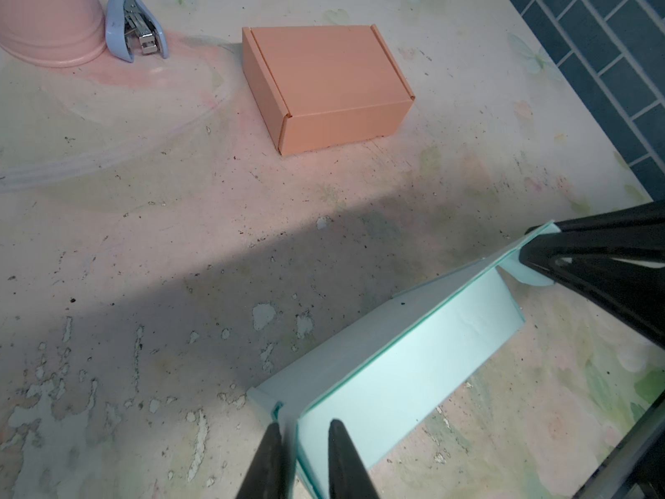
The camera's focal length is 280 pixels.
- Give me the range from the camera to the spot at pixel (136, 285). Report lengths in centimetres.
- 19.8 cm or so.
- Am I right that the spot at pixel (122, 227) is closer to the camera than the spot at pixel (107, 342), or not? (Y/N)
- N.
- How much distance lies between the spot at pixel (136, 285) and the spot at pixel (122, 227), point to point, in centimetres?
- Around 4.7 cm.
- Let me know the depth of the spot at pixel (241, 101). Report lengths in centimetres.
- Somewhere near 29.4 cm.
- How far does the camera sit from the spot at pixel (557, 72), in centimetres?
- It's 54.9 cm away.
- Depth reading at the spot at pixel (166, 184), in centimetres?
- About 23.4 cm.
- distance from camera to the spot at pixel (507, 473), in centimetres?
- 24.9 cm from the camera.
